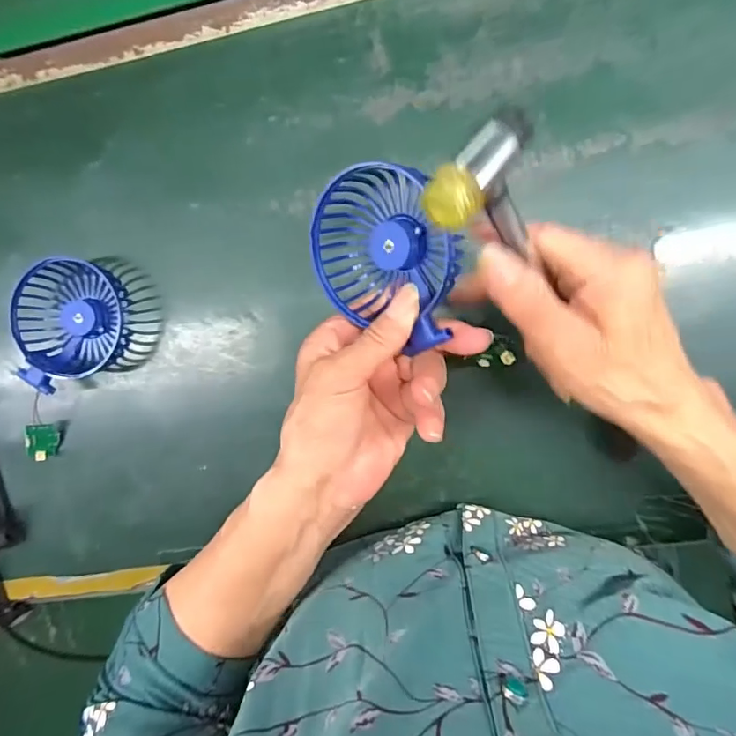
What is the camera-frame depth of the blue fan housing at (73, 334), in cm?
37.5
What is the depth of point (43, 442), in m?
0.394
